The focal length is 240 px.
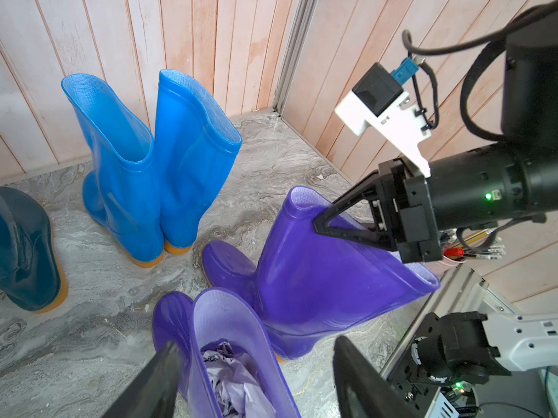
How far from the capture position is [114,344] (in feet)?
1.13

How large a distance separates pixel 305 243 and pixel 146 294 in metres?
0.31

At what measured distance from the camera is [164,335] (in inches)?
13.32

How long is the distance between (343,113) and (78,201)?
0.53 m

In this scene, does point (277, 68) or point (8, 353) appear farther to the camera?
point (277, 68)

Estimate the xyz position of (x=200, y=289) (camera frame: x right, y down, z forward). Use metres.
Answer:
(-0.149, 0.143, 0.434)

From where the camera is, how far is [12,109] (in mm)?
390

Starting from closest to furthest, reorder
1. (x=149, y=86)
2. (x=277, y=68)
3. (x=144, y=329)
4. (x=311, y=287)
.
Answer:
(x=311, y=287) < (x=144, y=329) < (x=149, y=86) < (x=277, y=68)

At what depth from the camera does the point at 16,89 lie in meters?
0.38

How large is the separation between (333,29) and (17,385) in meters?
0.94

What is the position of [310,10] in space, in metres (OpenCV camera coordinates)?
(0.086, -0.527, 0.695)

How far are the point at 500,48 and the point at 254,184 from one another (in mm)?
505

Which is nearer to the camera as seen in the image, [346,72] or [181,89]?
[181,89]

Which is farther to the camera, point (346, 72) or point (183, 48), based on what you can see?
point (346, 72)

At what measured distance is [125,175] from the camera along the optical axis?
0.24 metres

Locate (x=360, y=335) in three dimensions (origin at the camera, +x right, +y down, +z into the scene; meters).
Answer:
(0.157, 0.233, 0.482)

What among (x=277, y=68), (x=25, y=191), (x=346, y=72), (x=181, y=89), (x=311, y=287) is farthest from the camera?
(x=277, y=68)

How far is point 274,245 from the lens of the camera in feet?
0.94

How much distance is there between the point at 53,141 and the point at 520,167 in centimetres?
71.6

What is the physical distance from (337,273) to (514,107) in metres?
0.18

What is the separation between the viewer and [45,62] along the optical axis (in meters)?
0.39

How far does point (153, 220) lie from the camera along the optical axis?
332 mm

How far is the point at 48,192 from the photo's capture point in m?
0.44
